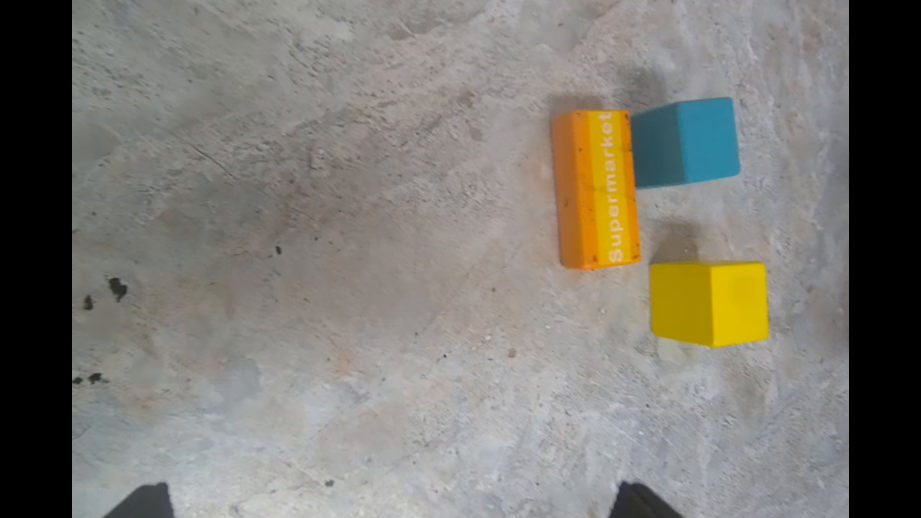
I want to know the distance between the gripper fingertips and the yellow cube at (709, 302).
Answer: 6.3 inches.
